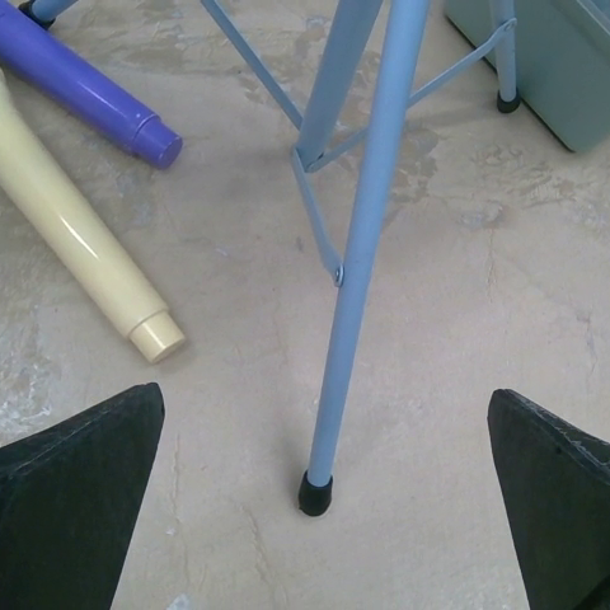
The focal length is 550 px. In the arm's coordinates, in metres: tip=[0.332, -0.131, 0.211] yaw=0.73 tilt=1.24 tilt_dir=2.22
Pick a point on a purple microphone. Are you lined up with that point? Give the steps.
Purple microphone: at (5, 34)
Going straight down, the gripper lands at: (254, 472)
Gap right in the image ≈ -0.179 m
Gap up in the image ≈ 0.254 m
Image right, in the arm's axes = (cos(yaw), sin(yaw)) = (cos(0.73), sin(0.73)) = (0.745, 0.667)
Image up, in the arm's axes = (-sin(yaw), cos(yaw)) = (-0.667, 0.745)
Move = gap right · image right + gap up · image up = -0.179 · (0.745, 0.667) + 0.254 · (-0.667, 0.745) = (-0.303, 0.070) m
Goal = tip + move = (0.332, -0.131) + (-0.303, 0.070) = (0.029, -0.061) m
Length of the move = √((-0.303)² + 0.070²) = 0.311 m
Lined up (within 0.02 m)? 0.311 ≥ 0.02, so no
